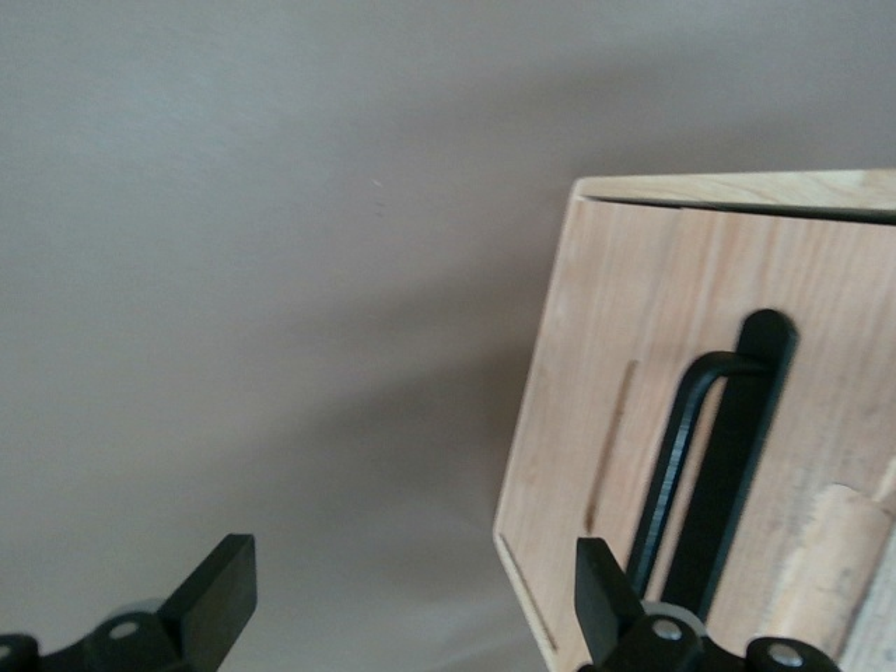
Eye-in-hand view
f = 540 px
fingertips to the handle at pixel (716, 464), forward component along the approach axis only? That'd be 7.3 centimeters.
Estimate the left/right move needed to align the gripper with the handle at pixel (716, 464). About 12.9 centimeters right, I think.
